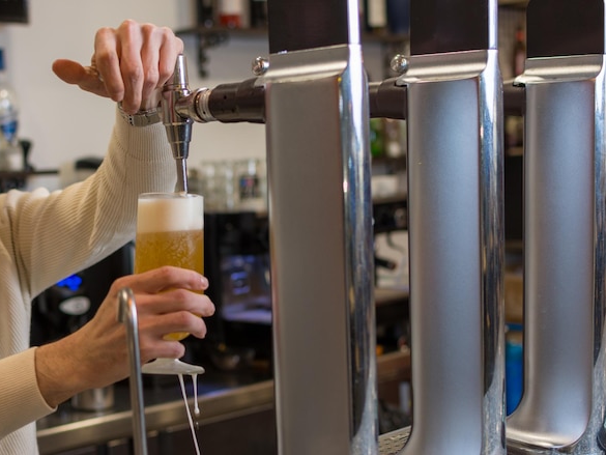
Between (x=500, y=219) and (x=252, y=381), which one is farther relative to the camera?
(x=252, y=381)

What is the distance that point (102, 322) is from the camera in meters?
0.68

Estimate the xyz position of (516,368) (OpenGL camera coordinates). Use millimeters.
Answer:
(741, -489, -3042)

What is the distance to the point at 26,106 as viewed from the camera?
2889mm

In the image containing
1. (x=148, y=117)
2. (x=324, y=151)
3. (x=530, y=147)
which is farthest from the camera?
(x=148, y=117)

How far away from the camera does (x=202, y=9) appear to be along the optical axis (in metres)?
3.16

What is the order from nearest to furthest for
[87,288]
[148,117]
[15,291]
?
[148,117] → [15,291] → [87,288]

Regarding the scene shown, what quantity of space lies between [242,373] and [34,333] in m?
0.67

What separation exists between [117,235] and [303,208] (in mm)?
914

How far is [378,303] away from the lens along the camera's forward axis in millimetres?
3102

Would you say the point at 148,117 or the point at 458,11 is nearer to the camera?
the point at 458,11

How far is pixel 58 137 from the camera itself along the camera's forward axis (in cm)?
296

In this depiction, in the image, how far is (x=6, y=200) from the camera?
4.72 feet

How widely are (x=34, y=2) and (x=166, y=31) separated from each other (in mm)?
2172

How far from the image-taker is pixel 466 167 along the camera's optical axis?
49 cm

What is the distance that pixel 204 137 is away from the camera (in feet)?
10.8

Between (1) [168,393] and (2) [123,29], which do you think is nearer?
(2) [123,29]

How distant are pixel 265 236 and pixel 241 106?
226cm

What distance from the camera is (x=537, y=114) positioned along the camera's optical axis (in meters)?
0.57

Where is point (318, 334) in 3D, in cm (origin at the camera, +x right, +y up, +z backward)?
(1, -5, -45)

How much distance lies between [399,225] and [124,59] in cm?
246

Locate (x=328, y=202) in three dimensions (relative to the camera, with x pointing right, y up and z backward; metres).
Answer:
(0.01, 0.01, -0.44)

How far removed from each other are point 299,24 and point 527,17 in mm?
209
